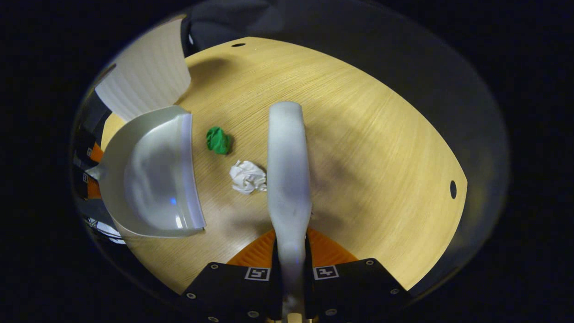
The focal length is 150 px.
Prompt: Estimate how far from the lens the spot at (400, 111) is.
Response: About 21.4 cm.

Prompt: Tell me how far into the scene the spot at (203, 121) sits, measured from the camera.
Response: About 18.9 cm.

Prompt: what depth is the spot at (337, 87) at
Response: Close to 22.1 cm.

